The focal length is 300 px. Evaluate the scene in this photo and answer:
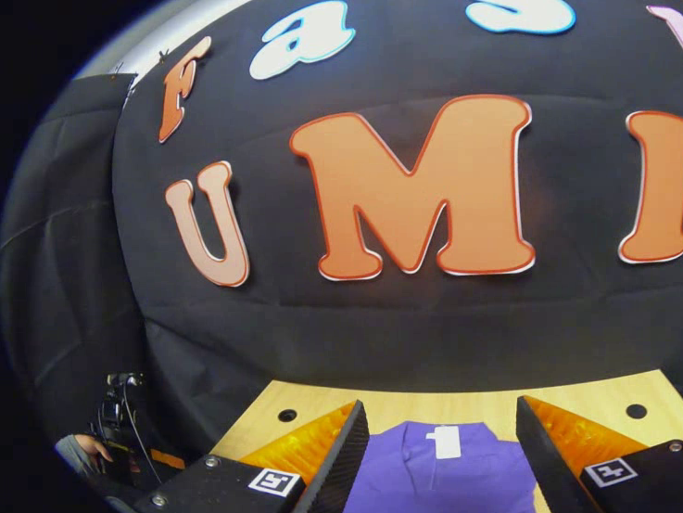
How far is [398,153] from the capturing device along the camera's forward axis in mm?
395

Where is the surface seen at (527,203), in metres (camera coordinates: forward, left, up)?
(0.348, -0.250, 0.090)

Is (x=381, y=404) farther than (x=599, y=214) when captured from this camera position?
Yes

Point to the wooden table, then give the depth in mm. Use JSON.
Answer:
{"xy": [576, 405], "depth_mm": 415}

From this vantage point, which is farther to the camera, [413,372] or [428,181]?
[413,372]

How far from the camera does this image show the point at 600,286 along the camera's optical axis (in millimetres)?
351

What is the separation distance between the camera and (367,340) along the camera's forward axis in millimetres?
591

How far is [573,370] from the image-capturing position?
1.483 feet

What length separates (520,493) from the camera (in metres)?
0.265

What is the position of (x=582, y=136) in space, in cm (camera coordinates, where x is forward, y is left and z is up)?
(27.7, -30.4, 20.2)

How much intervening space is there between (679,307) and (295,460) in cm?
69.5

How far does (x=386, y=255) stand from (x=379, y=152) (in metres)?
0.182

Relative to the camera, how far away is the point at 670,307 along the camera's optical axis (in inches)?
11.64

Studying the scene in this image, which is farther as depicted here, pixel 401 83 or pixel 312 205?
pixel 312 205

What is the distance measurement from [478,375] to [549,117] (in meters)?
0.578

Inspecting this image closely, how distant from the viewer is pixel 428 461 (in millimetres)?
413

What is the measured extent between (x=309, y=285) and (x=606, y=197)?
0.534m

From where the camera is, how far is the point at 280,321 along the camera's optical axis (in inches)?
25.60
